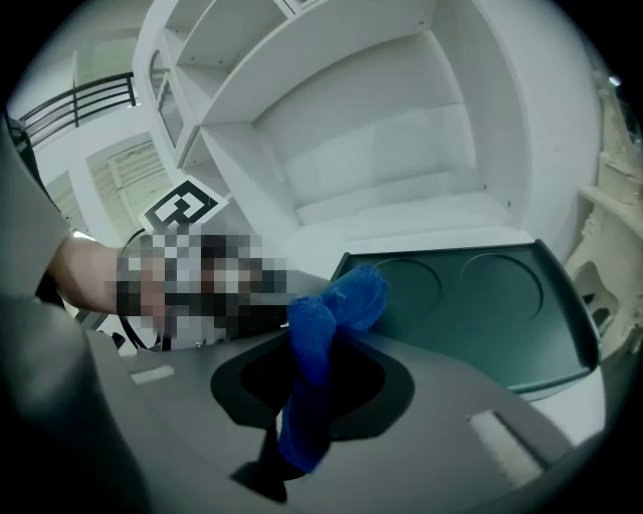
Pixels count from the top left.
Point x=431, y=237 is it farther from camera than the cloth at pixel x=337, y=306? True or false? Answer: true
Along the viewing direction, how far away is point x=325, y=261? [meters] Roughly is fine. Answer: 0.37m
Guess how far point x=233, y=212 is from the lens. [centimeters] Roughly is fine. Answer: 64cm
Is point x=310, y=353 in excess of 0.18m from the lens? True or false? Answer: false
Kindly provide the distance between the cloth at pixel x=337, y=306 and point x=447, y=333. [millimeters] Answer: 87mm
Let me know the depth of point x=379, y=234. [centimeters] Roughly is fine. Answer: 35cm
